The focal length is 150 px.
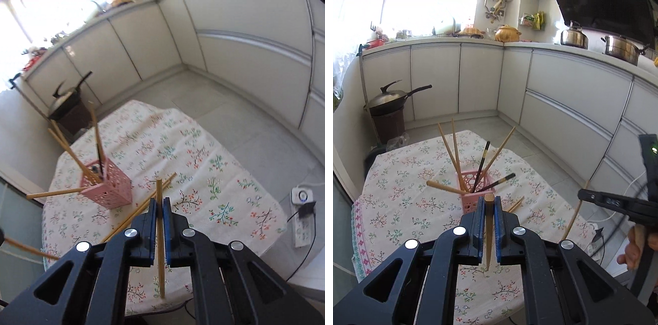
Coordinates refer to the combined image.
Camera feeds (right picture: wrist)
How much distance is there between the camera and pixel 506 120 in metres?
1.449

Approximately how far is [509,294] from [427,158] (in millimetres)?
496

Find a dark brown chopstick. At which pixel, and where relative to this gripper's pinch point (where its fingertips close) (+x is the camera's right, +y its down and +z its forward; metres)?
(489,232), offset (-0.001, 0.027, -0.002)

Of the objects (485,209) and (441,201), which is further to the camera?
(441,201)

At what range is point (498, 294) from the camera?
0.226m

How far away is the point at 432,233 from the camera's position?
0.318 m

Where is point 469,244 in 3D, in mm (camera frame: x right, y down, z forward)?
(-13, 43, 72)

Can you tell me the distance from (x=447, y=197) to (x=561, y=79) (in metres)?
0.874

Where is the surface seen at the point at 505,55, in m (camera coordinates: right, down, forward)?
(0.099, -0.959, 1.142)

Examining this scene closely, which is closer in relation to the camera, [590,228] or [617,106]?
[590,228]

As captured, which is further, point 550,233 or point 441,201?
point 441,201

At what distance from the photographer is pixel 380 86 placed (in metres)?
0.821

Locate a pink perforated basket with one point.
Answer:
(477, 191)

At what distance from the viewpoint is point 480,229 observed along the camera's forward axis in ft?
0.266

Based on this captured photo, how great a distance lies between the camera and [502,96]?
1.360m

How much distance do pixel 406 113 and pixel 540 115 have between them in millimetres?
1067

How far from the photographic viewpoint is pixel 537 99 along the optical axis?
100.1 cm

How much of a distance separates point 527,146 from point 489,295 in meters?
1.070

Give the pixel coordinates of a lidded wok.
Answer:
[390,97]

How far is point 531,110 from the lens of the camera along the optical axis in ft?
3.571

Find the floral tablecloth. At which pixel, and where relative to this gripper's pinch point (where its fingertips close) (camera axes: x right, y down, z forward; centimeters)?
(403, 200), offset (-26.0, 7.3, 24.6)
